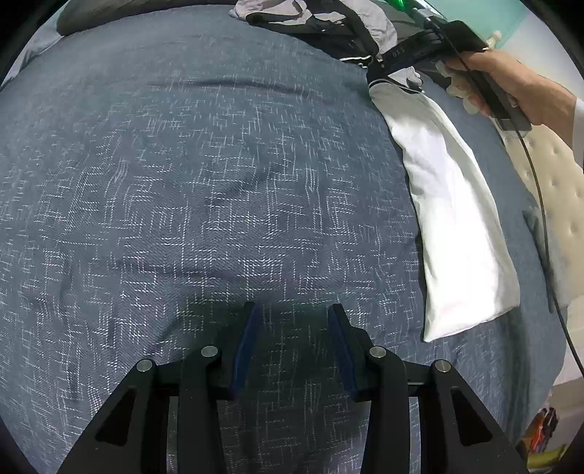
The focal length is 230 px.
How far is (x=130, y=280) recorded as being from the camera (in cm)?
10.1

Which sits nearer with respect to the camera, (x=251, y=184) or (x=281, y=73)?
(x=251, y=184)

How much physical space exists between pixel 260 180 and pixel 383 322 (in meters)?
0.13

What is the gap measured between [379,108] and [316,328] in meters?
0.31

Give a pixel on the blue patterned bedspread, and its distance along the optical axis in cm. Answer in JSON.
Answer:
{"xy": [182, 182], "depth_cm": 13.6}

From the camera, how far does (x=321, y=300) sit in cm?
13.0

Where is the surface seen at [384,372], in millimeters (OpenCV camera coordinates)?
(32, 46, 62)

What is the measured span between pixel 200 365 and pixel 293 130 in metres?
0.20

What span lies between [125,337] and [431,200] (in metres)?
0.26

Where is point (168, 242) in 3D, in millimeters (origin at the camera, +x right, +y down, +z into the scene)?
(-71, 3, 116)

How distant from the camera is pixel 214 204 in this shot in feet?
0.45

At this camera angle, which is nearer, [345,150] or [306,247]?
[306,247]

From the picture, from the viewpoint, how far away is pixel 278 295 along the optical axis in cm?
12.4

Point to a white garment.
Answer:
(455, 218)

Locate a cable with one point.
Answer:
[544,218]

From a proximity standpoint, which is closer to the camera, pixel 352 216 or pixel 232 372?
pixel 232 372

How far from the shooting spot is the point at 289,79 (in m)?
0.24

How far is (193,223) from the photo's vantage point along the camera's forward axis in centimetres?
12.6

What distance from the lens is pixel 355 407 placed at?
10.6 centimetres

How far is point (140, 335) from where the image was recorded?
0.09 m
